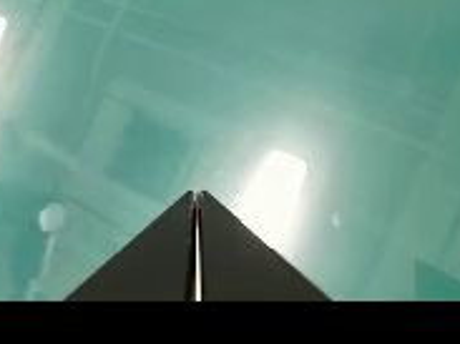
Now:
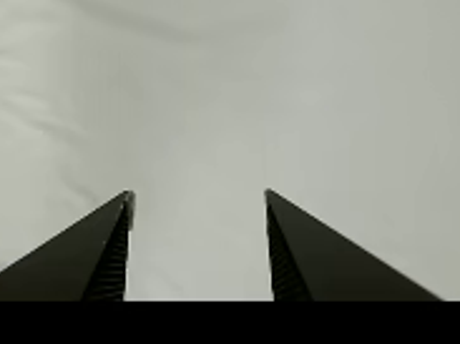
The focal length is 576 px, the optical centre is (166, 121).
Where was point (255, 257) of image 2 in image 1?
out of view
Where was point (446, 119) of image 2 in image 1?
out of view
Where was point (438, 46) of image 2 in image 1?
out of view
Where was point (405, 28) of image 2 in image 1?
out of view
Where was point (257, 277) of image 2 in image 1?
out of view
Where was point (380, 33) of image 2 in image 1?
out of view
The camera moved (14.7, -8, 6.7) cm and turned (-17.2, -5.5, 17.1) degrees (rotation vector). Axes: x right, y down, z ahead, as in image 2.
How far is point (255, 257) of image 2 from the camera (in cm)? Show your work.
Same point in image 1: out of view, so can't triangulate
Depth by eye ≈ 38.9 cm
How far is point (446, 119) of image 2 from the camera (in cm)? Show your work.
Same point in image 1: out of view, so can't triangulate
Depth by eye ≈ 30.8 cm
